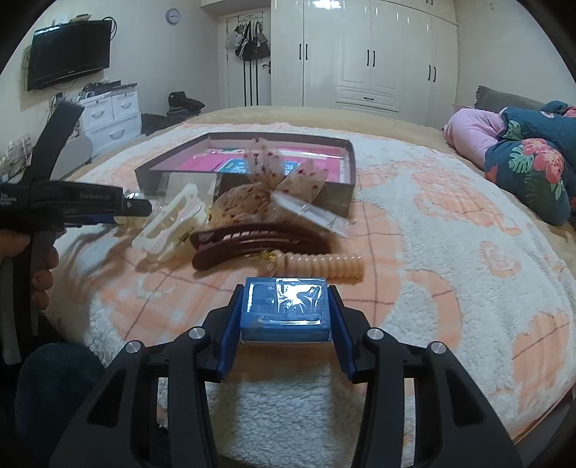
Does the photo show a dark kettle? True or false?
false

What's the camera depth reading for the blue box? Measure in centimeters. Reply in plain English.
The blue box sits 9.7 centimetres from the camera.

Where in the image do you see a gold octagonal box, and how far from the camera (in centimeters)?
I can't tell, because I don't see any gold octagonal box.

